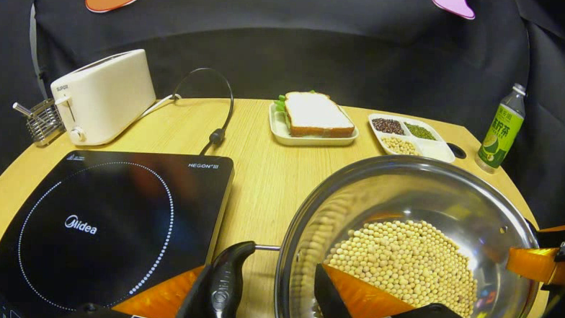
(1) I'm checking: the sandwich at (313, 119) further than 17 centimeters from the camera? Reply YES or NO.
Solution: YES.
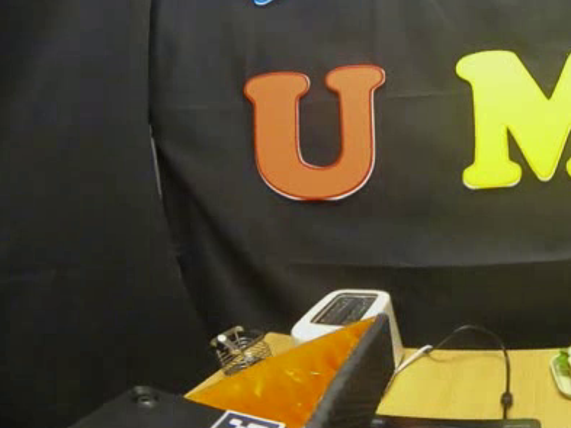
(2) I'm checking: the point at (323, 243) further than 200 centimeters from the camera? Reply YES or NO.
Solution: NO.
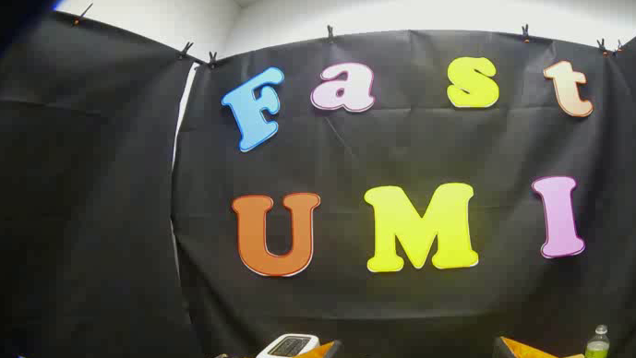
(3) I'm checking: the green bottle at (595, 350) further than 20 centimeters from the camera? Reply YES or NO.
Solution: YES.
